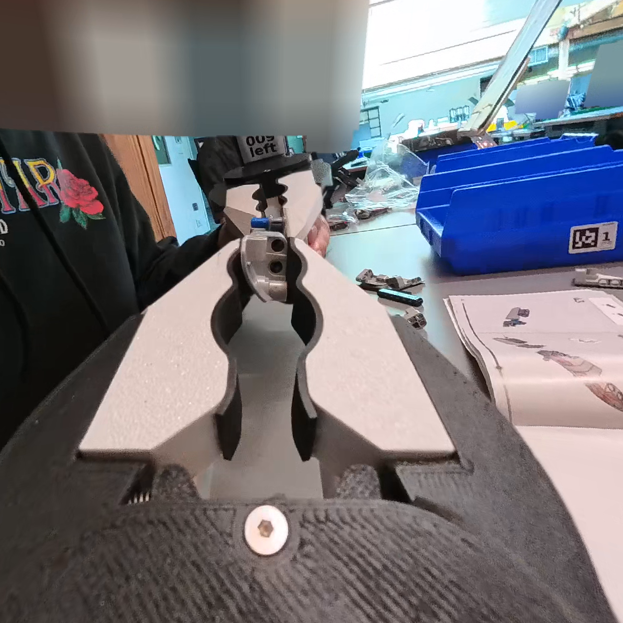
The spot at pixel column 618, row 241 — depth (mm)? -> About 419 millimeters
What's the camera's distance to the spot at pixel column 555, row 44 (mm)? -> About 4948 millimeters
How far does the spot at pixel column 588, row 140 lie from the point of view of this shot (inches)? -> About 29.8 inches
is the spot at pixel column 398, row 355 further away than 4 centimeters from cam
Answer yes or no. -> Yes
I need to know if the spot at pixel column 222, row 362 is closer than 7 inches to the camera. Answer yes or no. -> Yes
